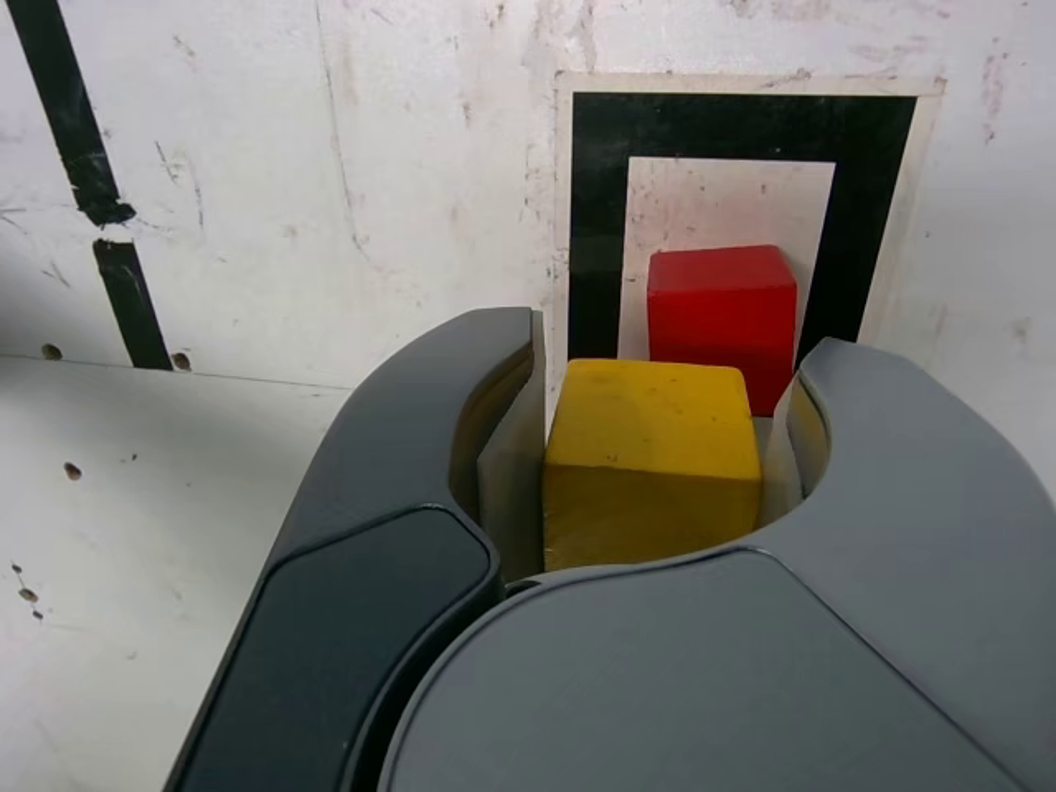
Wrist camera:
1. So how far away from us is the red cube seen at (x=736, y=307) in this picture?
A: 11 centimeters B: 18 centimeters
B
